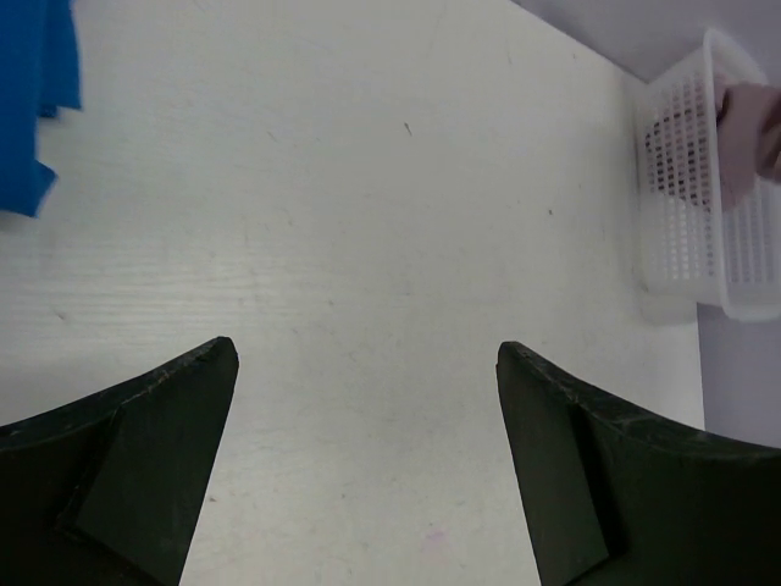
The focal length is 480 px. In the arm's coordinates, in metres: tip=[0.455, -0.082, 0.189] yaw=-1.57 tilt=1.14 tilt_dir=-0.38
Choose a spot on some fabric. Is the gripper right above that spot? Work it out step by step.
Fabric: pixel (39, 54)
Spot straight below the gripper: (192, 353)
Error right in the picture ~ -0.087 m
Error up in the picture ~ 0.127 m
Picture right, in the arm's axes = (cos(yaw), sin(yaw)) = (cos(-1.57), sin(-1.57)) = (0.001, -1.000)
Picture up, in the arm's axes = (-sin(yaw), cos(yaw)) = (1.000, 0.001)
Move = error right * picture right + error up * picture up = -0.087 * (0.001, -1.000) + 0.127 * (1.000, 0.001) = (0.127, 0.087) m
Target = tip + move = (0.455, -0.082) + (0.127, 0.087) = (0.582, 0.005) m
Distance to move = sqrt(0.127**2 + 0.087**2) = 0.154 m
Lined up (within 0.02 m)? 0.154 >= 0.02, so no
